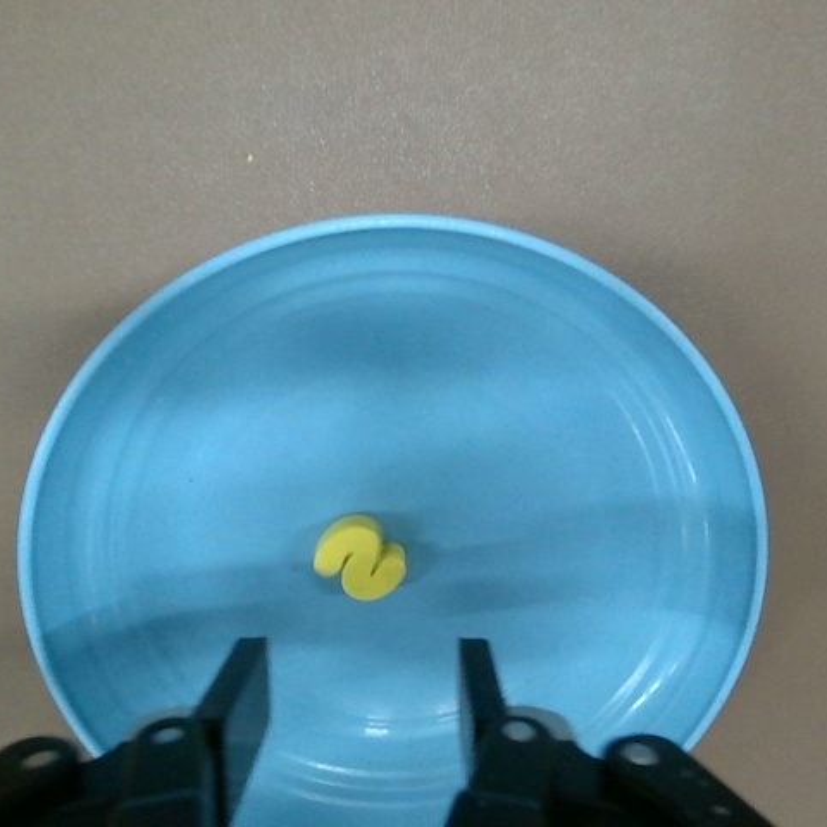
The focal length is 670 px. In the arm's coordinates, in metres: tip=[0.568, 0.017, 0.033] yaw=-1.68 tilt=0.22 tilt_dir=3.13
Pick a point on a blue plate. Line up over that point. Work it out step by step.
Blue plate: pixel (445, 378)
Spot straight below the gripper: (365, 597)
Error right in the picture ≈ 0.025 m
Error up in the picture ≈ 0.065 m
Picture right, in the arm's axes = (cos(yaw), sin(yaw)) = (cos(-1.68), sin(-1.68)) = (-0.109, -0.994)
Picture up, in the arm's axes = (-sin(yaw), cos(yaw)) = (0.994, -0.109)
Move = error right * picture right + error up * picture up = 0.025 * (-0.109, -0.994) + 0.065 * (0.994, -0.109) = (0.062, -0.032) m
Goal = tip + move = (0.568, 0.017) + (0.062, -0.032) = (0.630, -0.015) m
Length of the move = sqrt(0.062^2 + (-0.032)^2) = 0.070 m
Already lined up (within 0.02 m)? 0.070 >= 0.02, so no
